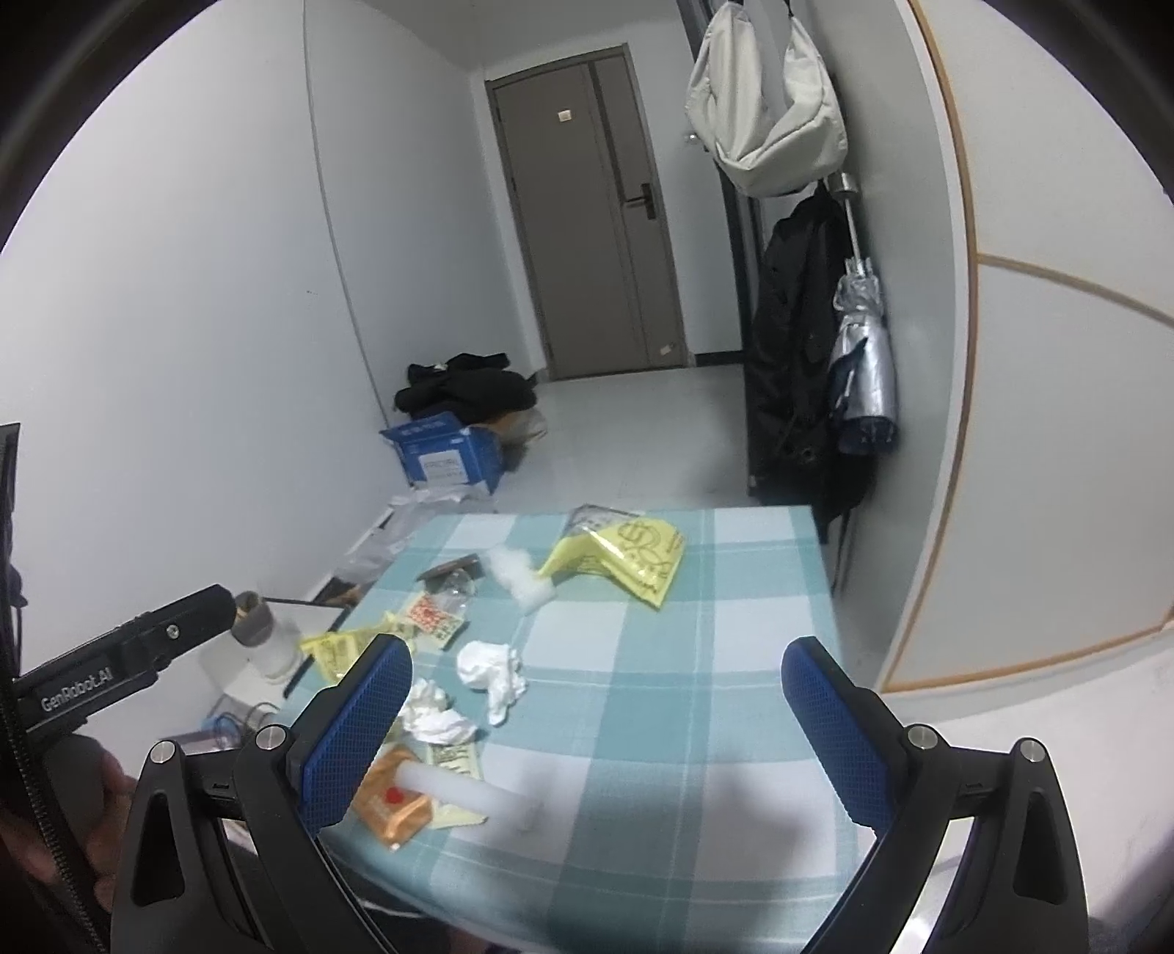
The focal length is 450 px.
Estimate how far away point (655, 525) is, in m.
0.390
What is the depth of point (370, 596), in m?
0.430
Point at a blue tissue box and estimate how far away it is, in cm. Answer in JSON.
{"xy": [438, 452], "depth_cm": 140.9}
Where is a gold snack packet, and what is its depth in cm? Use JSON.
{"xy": [637, 551], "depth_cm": 36.3}
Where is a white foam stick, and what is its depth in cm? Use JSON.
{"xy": [478, 796], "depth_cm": 22.7}
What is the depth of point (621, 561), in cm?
35.7
